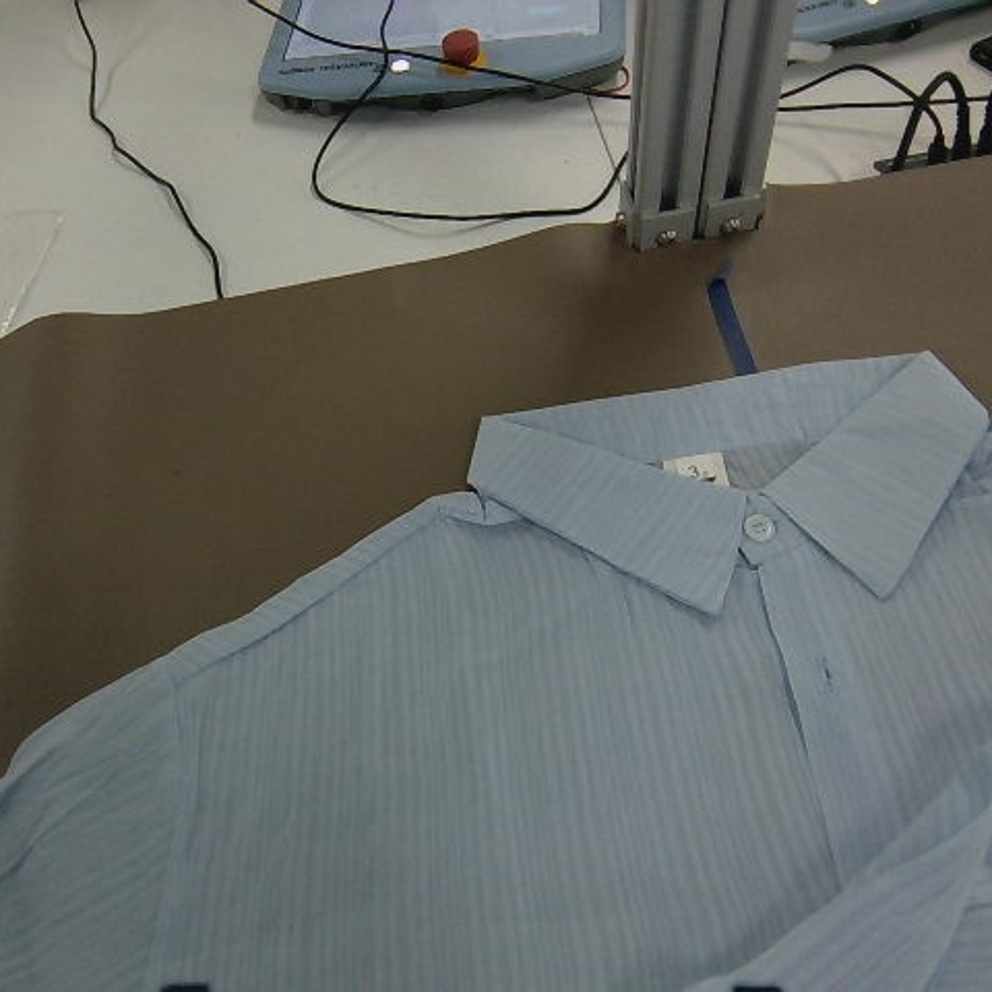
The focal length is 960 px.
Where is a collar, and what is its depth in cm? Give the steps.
Location: (889, 428)
Endpoints: (518, 512), (963, 469)
Apparent size = sqrt((963 - 518)^2 + (512 - 469)^2) = 447 px
Real size ≈ 18.3 cm
Depth = focal length * real size / apparent size = 960 * 18.3 / 447 = 39.3 cm
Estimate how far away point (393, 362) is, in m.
0.49
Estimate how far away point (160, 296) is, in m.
0.71
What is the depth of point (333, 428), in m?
0.47
